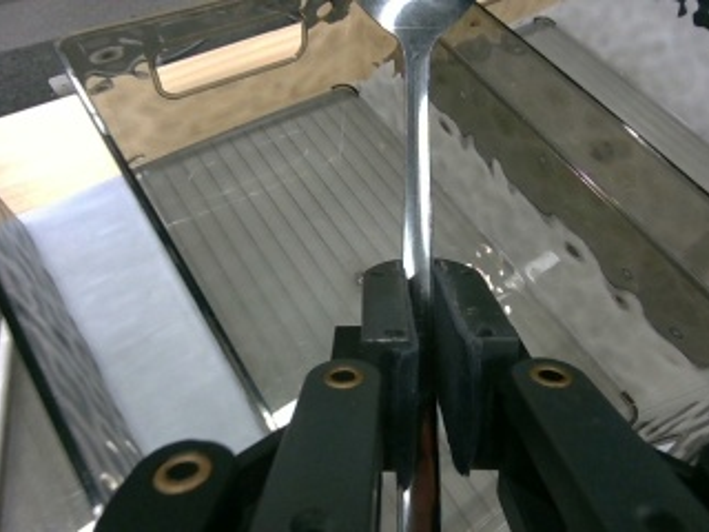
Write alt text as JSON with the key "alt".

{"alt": "A black gripper holding a metal utensil above a transparent plastic bin"}

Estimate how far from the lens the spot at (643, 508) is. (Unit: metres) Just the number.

0.046

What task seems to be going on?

Moving a utensil with a gripper

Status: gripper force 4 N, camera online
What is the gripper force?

4 N

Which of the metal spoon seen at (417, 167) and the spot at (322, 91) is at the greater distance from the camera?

spot at (322, 91)

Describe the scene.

A black robotic gripper holds a shiny metal utensil upright over a clear, smoky plastic bin with a ribbed bottom. Parts of other see-through bins are visible on either side, resting on a light surface.

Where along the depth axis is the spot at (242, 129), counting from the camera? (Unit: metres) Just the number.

0.286

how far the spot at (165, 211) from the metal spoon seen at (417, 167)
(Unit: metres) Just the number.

0.192

